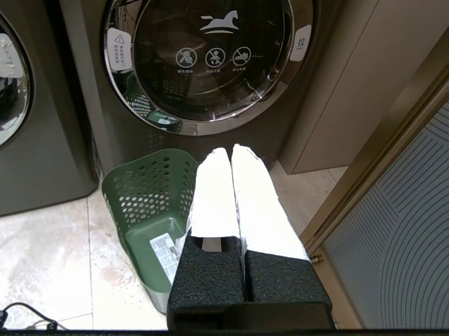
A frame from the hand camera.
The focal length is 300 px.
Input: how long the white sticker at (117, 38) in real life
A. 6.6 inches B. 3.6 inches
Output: B
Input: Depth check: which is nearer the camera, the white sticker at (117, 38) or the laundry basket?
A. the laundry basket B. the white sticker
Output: B
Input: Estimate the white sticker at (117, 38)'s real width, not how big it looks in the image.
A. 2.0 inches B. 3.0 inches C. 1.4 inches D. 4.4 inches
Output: A
